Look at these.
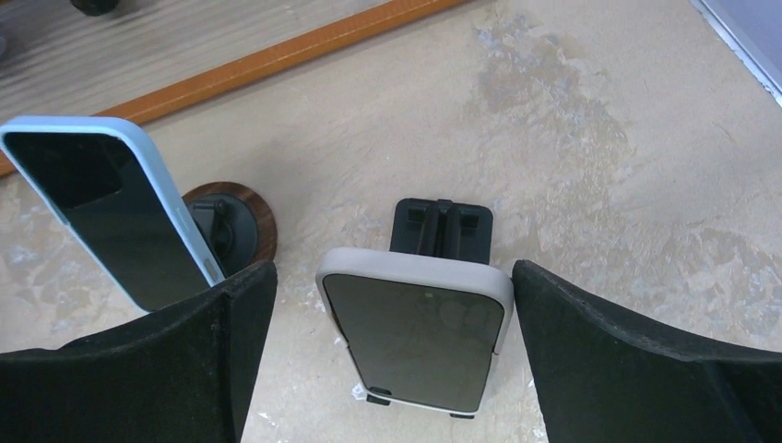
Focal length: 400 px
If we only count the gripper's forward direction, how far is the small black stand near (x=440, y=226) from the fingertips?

I'd say 8cm.

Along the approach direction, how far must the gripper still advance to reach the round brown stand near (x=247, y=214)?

The round brown stand near (x=247, y=214) is 11cm ahead.

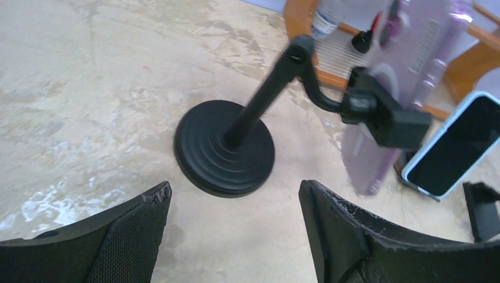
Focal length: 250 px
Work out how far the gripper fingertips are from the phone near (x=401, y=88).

Roughly 12cm.

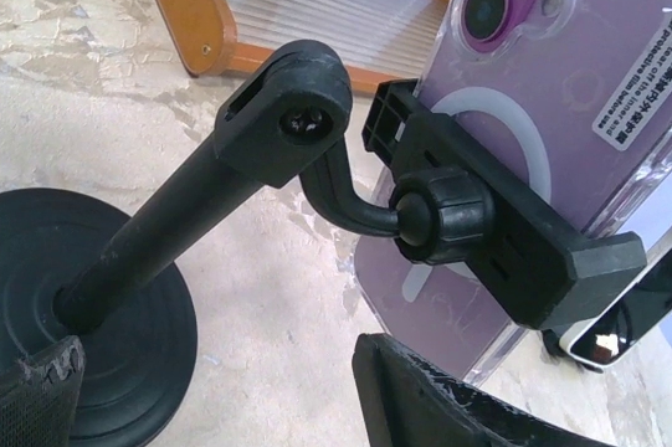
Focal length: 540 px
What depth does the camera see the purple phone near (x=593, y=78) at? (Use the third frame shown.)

12cm or so.

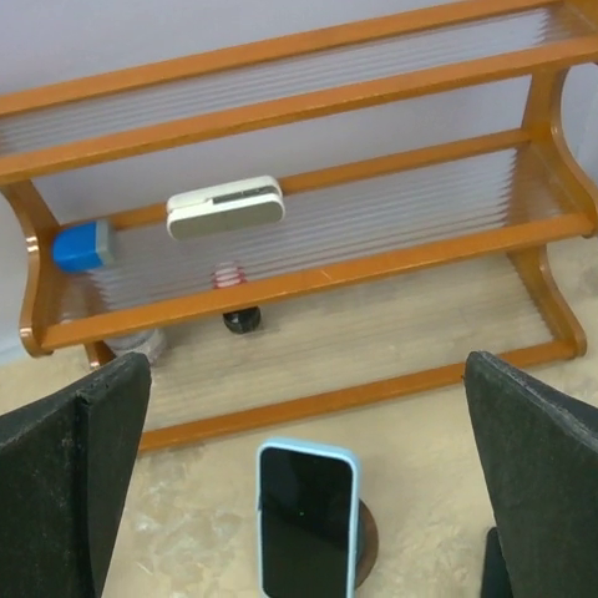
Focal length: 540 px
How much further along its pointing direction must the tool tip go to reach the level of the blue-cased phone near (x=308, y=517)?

5cm in the pointing direction.

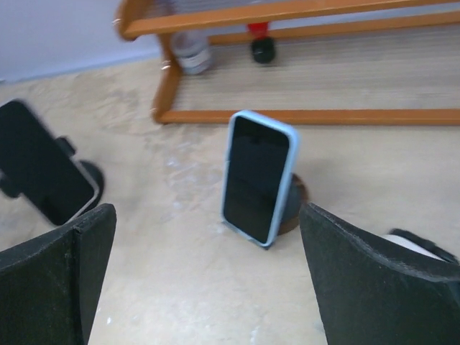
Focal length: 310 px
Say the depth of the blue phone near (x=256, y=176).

33cm, roughly.

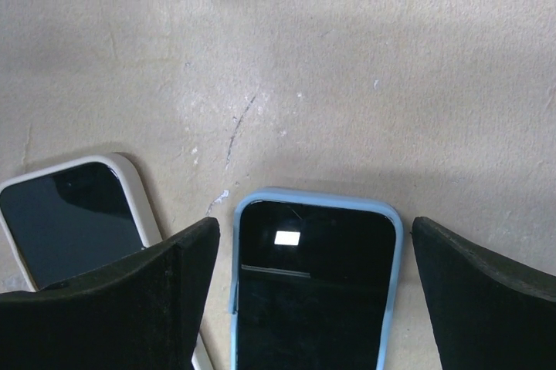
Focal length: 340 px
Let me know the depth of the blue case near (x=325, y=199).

Its depth is about 14cm.

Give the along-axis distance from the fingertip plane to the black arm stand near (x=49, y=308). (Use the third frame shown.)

The black arm stand near (x=49, y=308) is 3cm ahead.

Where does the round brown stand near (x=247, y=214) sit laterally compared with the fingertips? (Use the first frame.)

Around 11cm to the left.

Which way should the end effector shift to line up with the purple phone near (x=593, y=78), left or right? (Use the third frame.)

I'd say right.

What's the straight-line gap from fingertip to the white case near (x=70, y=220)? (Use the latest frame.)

Close to 12cm.

